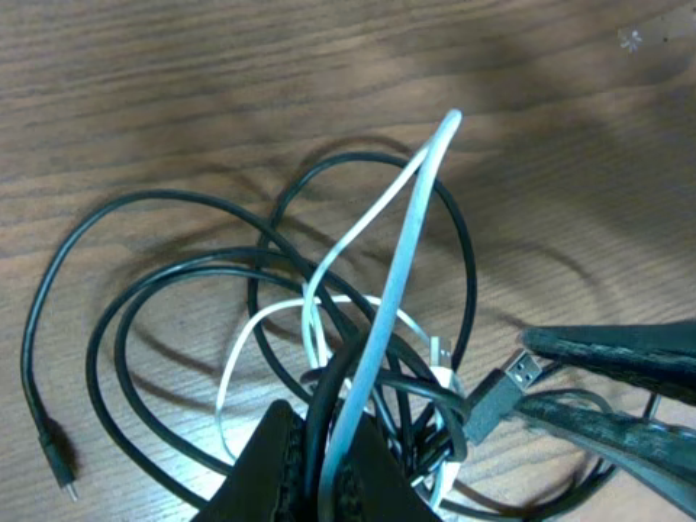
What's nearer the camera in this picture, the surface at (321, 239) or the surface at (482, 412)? the surface at (482, 412)
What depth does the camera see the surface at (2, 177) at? 8.3 inches
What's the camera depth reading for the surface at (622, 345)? 5.6 inches
